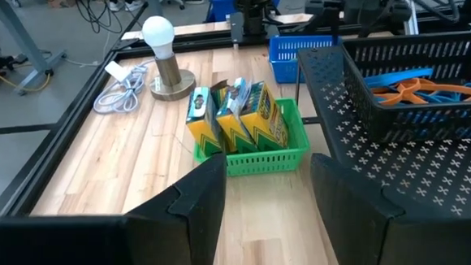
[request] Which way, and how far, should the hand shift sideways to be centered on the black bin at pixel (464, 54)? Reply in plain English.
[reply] With respect to the gripper tips, the lateral displacement of the black bin at pixel (464, 54) is 24.9 centimetres to the right.
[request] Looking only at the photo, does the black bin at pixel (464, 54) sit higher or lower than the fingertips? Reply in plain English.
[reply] In the photo, the black bin at pixel (464, 54) appears higher than the fingertips.
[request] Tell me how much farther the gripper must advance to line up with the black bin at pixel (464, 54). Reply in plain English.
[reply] Looking down the gripper's axis, the fingertips are behind the black bin at pixel (464, 54) by 22.4 centimetres.
